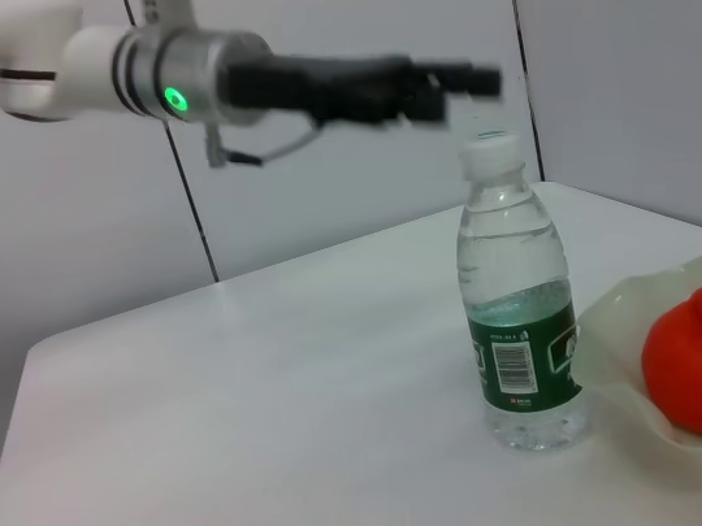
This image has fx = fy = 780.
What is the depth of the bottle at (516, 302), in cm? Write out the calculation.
Real span ≈ 18.1 cm
Edge pixels: (492, 133), (538, 449)
Span in the image = √((538 − 492)² + (449 − 133)²) = 319 px
Distance = focal length × real span / span in the image = 780 × 18.1 / 319 = 44.3 cm
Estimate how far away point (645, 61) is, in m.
0.723
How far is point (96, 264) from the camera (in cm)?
83.2
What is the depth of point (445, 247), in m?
0.812
